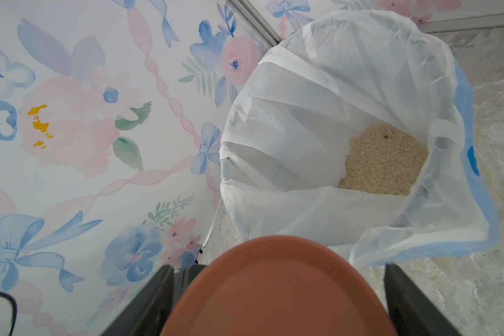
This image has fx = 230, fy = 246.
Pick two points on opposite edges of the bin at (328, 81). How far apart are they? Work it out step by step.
True size ~ 22.2 cm
Edges: (336, 11), (367, 266)
Size in pixels = sqrt((367 - 336)**2 + (266 - 11)**2) = 257 px
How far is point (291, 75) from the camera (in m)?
0.297
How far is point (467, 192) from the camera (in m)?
0.150
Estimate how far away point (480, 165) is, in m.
0.353
